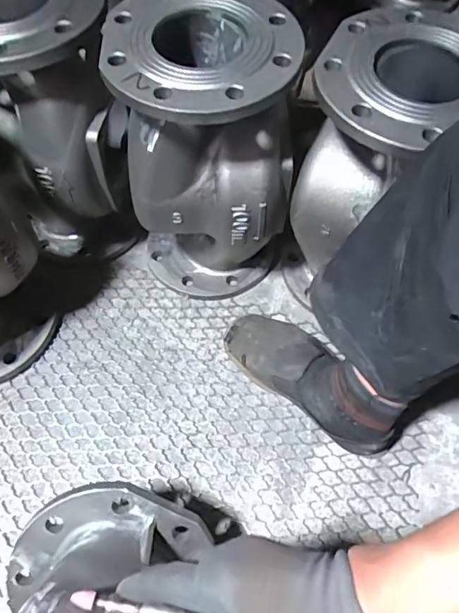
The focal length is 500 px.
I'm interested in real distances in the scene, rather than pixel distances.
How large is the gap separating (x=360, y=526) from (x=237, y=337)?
0.952 feet

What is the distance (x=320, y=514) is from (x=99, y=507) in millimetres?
292

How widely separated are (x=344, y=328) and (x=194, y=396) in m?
0.277

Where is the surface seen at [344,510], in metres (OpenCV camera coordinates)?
(0.148, 0.264, 0.654)

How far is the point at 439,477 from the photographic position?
681 mm

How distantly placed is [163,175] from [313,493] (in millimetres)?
447

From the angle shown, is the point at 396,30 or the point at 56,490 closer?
the point at 396,30

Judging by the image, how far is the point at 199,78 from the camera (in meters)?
0.472

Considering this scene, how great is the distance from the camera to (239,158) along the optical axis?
572mm

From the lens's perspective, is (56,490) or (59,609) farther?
(56,490)

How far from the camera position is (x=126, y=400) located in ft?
2.350

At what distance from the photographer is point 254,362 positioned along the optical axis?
2.287 ft

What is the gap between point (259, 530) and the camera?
25.25 inches

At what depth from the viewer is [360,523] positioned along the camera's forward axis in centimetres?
64.5

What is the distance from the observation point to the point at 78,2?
542 millimetres

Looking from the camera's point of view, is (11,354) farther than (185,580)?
Yes

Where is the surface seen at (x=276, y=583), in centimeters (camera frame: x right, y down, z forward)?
(3.0, 17.4, 31.9)

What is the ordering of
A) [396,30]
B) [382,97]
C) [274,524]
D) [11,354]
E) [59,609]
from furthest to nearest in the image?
[11,354], [274,524], [396,30], [382,97], [59,609]

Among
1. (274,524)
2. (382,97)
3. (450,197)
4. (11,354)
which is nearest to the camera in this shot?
(450,197)

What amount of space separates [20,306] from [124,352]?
0.536 ft

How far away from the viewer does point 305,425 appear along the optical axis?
27.84 inches

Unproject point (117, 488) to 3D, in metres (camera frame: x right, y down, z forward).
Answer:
(-0.112, 0.183, 0.513)

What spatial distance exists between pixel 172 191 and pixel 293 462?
1.282ft
